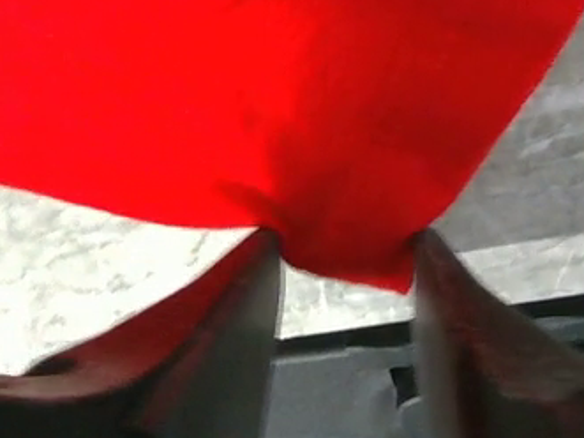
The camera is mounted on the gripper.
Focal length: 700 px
The camera sees the surface at column 283, row 408 at a depth of 20.3 cm.
The surface at column 150, row 55 lies at a distance from the surface at column 283, row 408 of about 11.9 cm.
Between the surface at column 355, row 129 and the surface at column 193, row 327, the one more in the foreground is the surface at column 193, row 327.
The surface at column 11, row 13 lies at roughly 11.5 cm from the camera.
Relative to the camera, the surface at column 239, row 302 sits at a depth of 10.4 cm.
Relative to the camera, the surface at column 440, row 76 sits at a depth of 11.0 cm.
